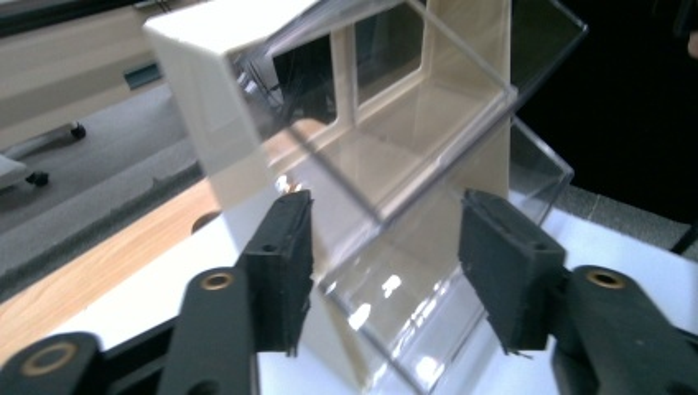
In the depth comparison of point x=41, y=58 and point x=502, y=241, the closer one is point x=502, y=241.
Relative to the camera, point x=129, y=369 sits at a depth of 6.1 centimeters.
From the viewpoint of this photo, point x=237, y=295 is 6.2 centimeters away.
